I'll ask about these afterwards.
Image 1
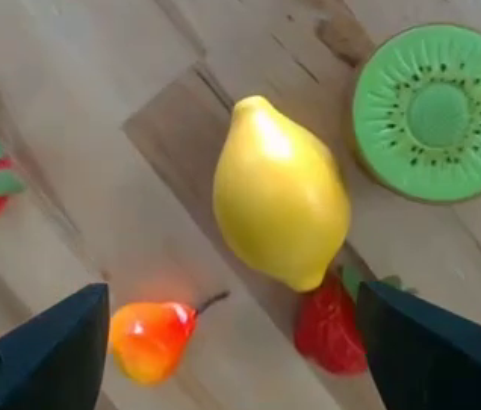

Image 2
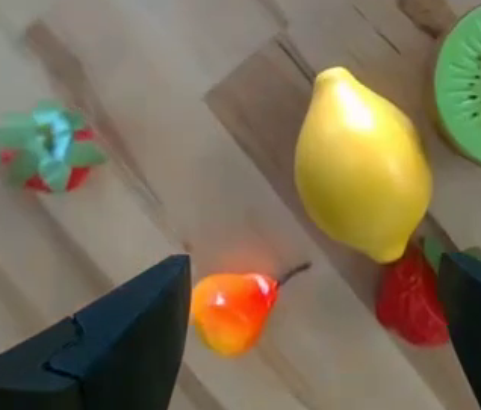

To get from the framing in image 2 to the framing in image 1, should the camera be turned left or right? Right
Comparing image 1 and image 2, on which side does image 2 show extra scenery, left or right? Left
